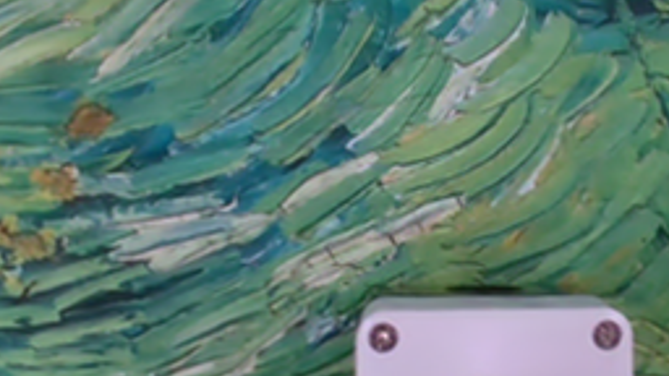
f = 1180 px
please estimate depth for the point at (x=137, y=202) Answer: Roughly 37.8 cm from the viewpoint.
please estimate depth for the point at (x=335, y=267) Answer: Roughly 37.5 cm from the viewpoint.
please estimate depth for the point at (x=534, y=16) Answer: Roughly 37.0 cm from the viewpoint.
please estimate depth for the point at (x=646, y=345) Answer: Roughly 37.0 cm from the viewpoint.
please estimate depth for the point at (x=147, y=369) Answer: Roughly 37.9 cm from the viewpoint.
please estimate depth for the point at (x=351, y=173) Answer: Roughly 37.5 cm from the viewpoint.
